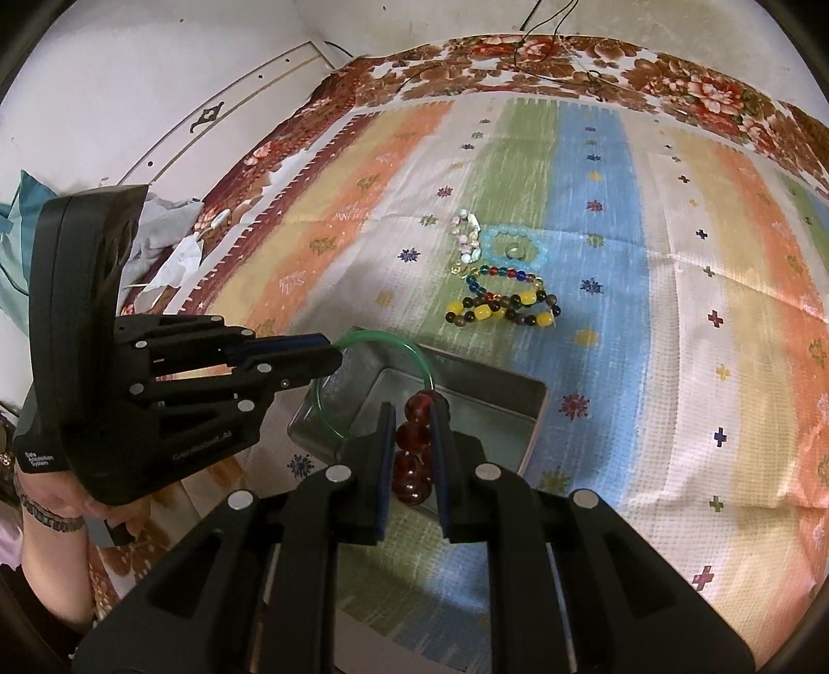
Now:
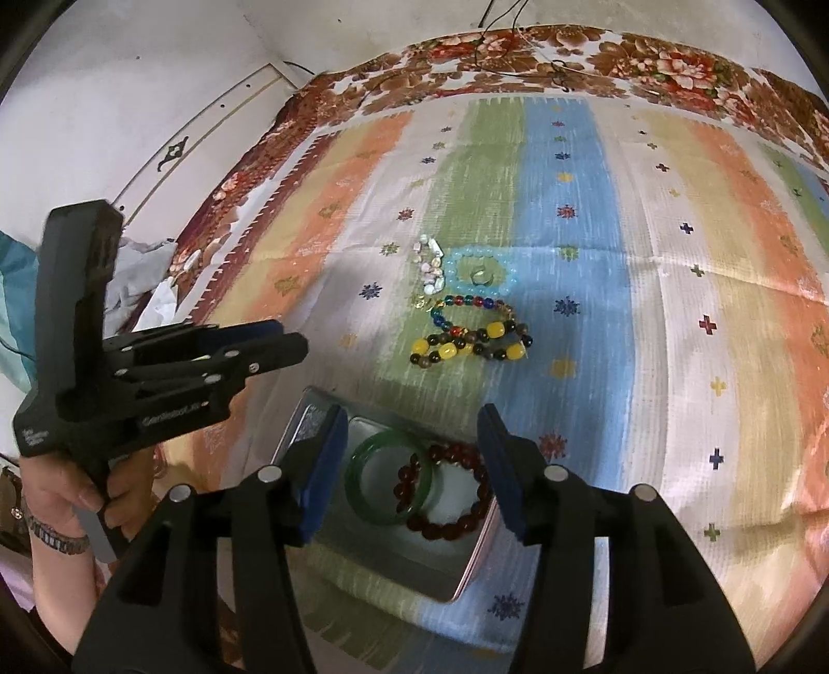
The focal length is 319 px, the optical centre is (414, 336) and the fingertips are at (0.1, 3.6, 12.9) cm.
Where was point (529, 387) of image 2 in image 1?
[555, 351]
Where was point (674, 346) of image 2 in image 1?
[685, 332]
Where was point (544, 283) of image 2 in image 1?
[571, 265]
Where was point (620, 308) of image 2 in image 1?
[638, 294]
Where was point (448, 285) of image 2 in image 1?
[484, 256]
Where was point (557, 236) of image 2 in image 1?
[585, 227]
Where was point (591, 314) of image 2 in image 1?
[612, 296]
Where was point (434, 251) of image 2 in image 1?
[473, 225]
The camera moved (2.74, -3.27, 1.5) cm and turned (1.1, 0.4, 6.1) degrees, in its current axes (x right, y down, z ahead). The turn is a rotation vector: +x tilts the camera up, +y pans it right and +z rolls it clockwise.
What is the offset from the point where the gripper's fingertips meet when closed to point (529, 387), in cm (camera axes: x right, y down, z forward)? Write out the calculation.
In image 1: (555, 351)
Lens distortion: small
With the camera's turn undone = (555, 351) rotated by (-1.1, -0.4, -6.1) degrees = (554, 342)
Parallax in y = 342 - 387 = -45 px
Pixels from centre = 342 - 336 = 6 px
Depth = (focal length * move down - pixels from centre * move ahead) / parallax = (319 * (-3.27) - 6 * 1.5) / (-45) = (-1043.13 - 9) / (-45) = -1052.13 / (-45) = 23.4 cm
Right of the camera ≈ 8.9 cm
Down from the camera ≈ 4.0 cm
From the fingertips = (right, down, depth) - fingertips = (8.9, 4.0, 23.4) - (0.1, 3.6, 12.9) = (8.8, 0.4, 10.5) cm
Is that point where the fingertips would close? no
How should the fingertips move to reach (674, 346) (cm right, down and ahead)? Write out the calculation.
In image 1: (685, 332)
Lens distortion: too large to triangulate
Depth ≈ 19.2 cm
Right of the camera ≈ 20.9 cm
Down from the camera ≈ 0.8 cm
From the fingertips = (right, down, depth) - fingertips = (20.9, 0.8, 19.2) - (0.1, 3.6, 12.9) = (20.8, -2.8, 6.3) cm
Is that point where the fingertips would close? no
